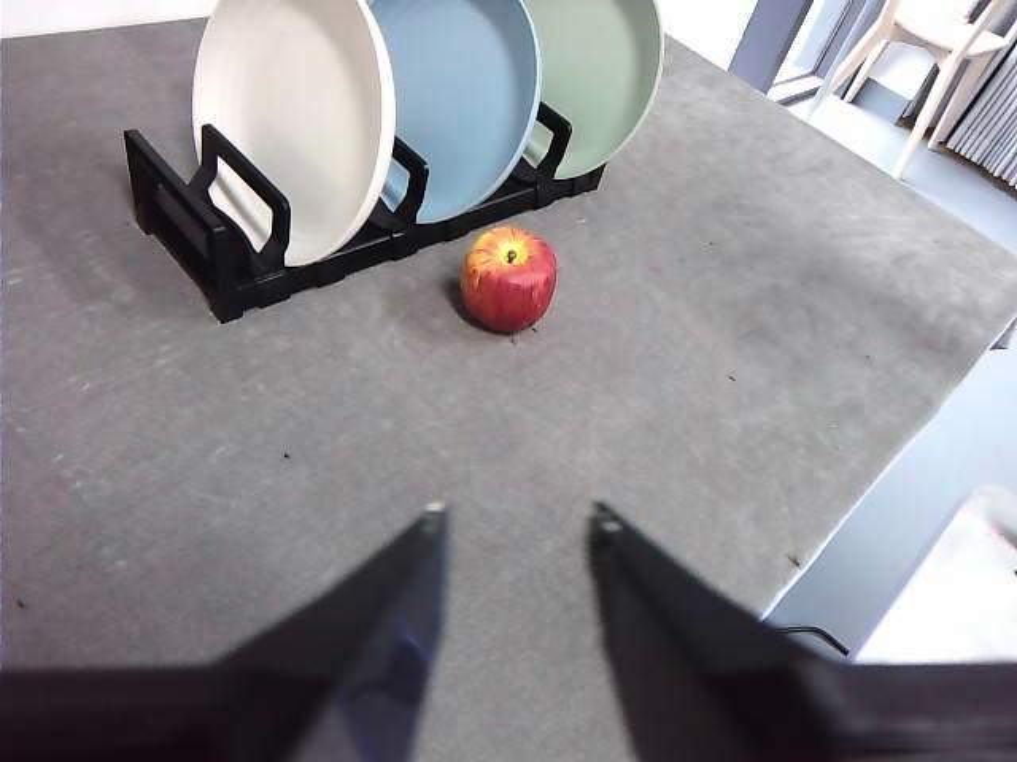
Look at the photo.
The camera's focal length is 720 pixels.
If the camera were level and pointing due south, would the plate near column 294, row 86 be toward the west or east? east
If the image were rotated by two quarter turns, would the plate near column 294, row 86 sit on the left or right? right
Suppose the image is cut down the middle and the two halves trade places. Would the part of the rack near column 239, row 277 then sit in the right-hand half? yes
